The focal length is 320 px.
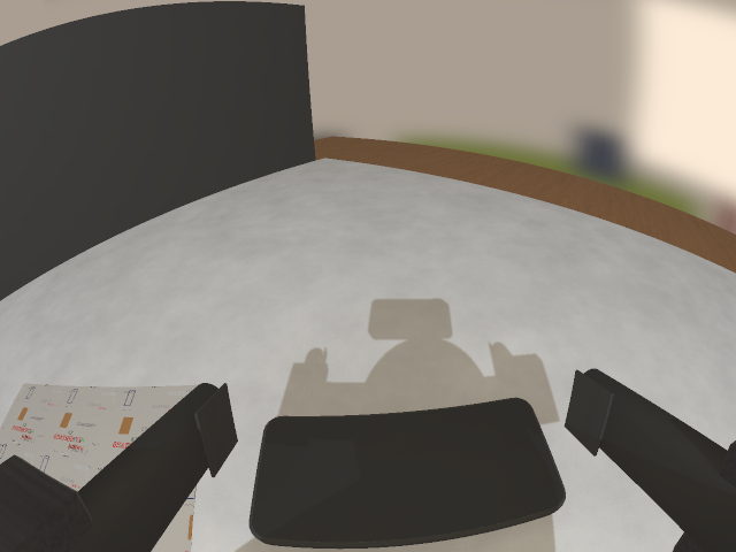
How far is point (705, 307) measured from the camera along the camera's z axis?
20.9 centimetres

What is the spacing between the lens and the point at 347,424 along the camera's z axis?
0.506 ft

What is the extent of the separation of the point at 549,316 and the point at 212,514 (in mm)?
259

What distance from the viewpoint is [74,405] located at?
15.5 centimetres

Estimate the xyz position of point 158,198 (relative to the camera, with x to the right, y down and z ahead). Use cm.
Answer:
(-38.7, -14.3, 50.1)

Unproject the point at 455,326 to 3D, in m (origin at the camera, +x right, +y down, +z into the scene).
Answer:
(0.063, 0.036, 0.227)

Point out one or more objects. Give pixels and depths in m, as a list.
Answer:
- phone [403, 476]: 0.128 m

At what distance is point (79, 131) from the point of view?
0.341 m

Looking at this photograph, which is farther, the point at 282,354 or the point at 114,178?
the point at 114,178

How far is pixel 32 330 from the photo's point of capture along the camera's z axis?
219 millimetres

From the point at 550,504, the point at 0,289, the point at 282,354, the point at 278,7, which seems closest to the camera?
the point at 550,504

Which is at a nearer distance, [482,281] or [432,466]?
[432,466]

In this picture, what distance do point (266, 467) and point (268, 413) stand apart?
0.040 metres

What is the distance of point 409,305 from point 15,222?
0.607 metres

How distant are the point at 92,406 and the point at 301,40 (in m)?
0.766

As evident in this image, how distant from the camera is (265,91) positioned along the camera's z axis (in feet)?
1.927

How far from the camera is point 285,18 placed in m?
0.539

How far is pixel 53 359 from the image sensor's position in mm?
190
